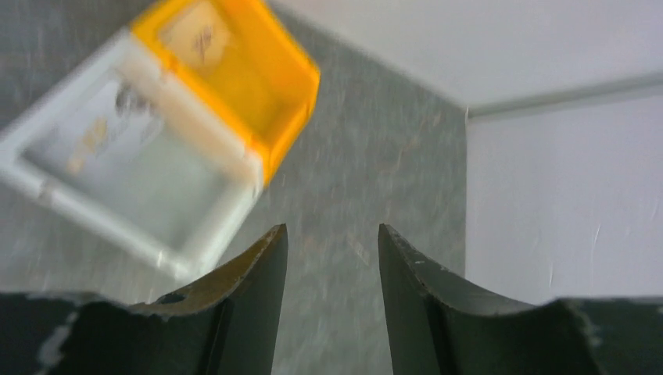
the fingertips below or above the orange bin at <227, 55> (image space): below
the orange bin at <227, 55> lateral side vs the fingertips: left
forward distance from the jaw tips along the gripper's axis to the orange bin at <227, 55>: 246 mm
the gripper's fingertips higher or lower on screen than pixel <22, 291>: higher
